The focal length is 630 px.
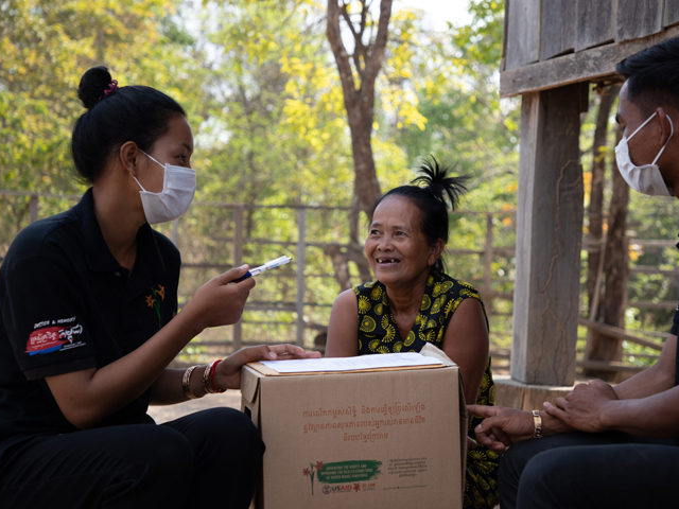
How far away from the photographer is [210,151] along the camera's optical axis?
14.1 metres

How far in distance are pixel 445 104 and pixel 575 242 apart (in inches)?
451

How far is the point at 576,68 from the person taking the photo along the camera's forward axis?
3.23m

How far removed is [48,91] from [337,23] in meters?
6.60

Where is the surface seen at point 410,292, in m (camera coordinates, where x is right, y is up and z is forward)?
(0.29, -0.16, 2.59)

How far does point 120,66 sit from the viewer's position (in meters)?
11.4

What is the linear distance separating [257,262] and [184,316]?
6.34 meters

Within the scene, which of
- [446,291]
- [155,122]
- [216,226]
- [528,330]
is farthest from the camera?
[216,226]

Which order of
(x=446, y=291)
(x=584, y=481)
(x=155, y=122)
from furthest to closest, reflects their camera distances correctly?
(x=446, y=291), (x=155, y=122), (x=584, y=481)

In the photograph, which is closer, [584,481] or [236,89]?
[584,481]

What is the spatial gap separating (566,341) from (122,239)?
277 centimetres

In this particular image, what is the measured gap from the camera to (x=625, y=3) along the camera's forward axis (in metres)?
2.89

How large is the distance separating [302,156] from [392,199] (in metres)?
11.8

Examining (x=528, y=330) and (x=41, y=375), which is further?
(x=528, y=330)

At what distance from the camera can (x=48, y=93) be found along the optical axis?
35.5 feet

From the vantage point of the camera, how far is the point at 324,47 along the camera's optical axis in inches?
602

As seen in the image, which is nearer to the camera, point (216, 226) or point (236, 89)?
point (216, 226)

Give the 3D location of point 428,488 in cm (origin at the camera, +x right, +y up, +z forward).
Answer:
(23, -62, 166)

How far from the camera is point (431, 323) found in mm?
2379

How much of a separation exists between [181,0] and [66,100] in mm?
5356

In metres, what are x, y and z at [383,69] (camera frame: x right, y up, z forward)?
(0.61, 2.56, 8.70)

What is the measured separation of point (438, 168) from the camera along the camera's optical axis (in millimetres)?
2771

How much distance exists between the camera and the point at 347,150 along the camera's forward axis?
1336 centimetres
